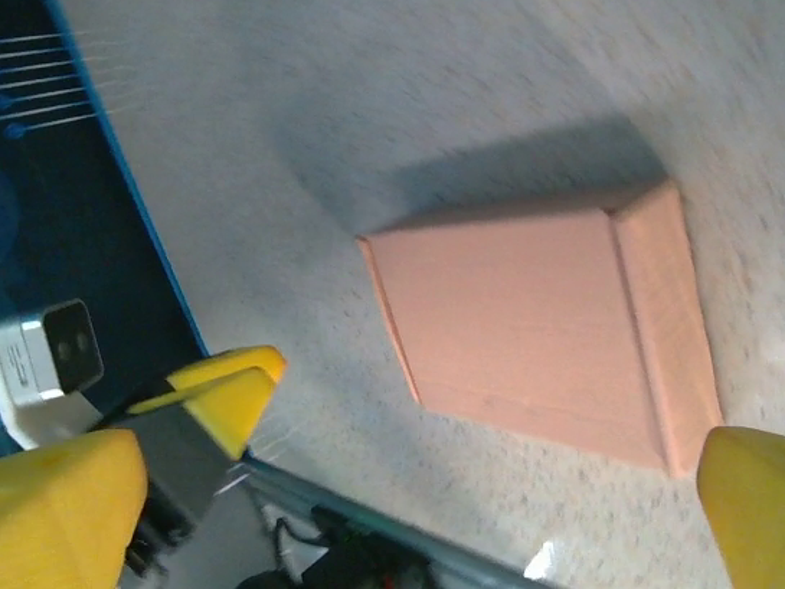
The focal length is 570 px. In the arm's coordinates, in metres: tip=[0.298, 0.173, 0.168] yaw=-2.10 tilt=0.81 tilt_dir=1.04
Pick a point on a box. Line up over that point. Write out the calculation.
Box: pixel (545, 318)
Spot straight below the gripper: (754, 204)
Gap right in the picture ≈ -0.050 m
Gap up in the picture ≈ -0.050 m
Picture right, in the arm's axes = (cos(yaw), sin(yaw)) = (cos(-2.10), sin(-2.10)) = (-0.505, -0.863)
Picture up, in the arm's axes = (-sin(yaw), cos(yaw)) = (0.863, -0.505)
Move = gap right × picture right + gap up × picture up = -0.050 × (-0.505, -0.863) + (-0.050) × (0.863, -0.505) = (-0.018, 0.068) m
Target = tip + move = (0.298, 0.173) + (-0.018, 0.068) = (0.280, 0.241) m
Length of the move = √((-0.018)² + 0.068²) = 0.070 m
Lined up to begin with (within 0.02 m)? 0.070 ≥ 0.02, so no
